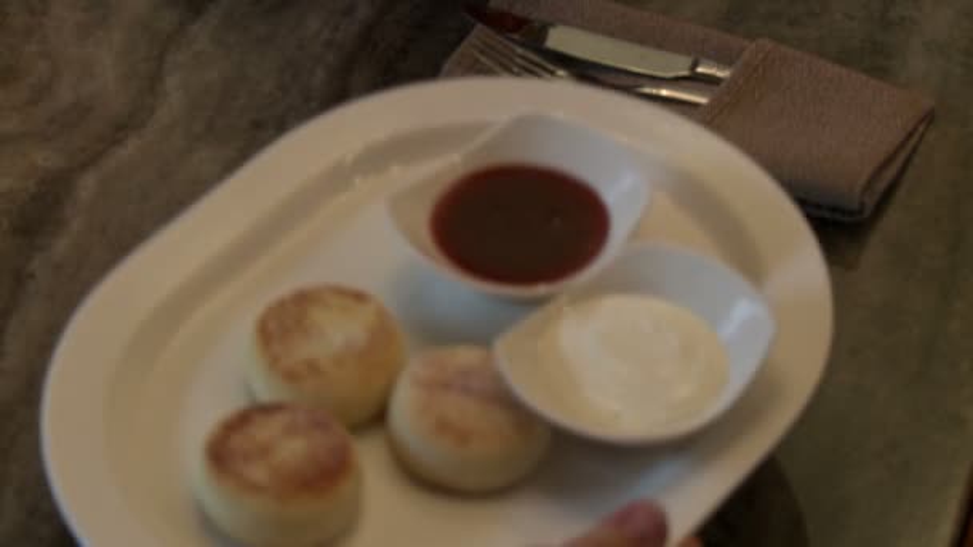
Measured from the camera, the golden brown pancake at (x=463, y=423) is 65.4 centimeters away.
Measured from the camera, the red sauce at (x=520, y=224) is 73.4 centimeters away.
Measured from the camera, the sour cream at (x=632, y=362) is 67.4 centimeters away.
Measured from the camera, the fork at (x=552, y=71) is 83.8 centimeters away.
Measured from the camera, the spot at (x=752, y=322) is 67.1 centimeters away.
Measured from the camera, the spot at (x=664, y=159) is 77.0 centimeters away.
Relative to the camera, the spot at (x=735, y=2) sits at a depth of 92.5 centimeters.
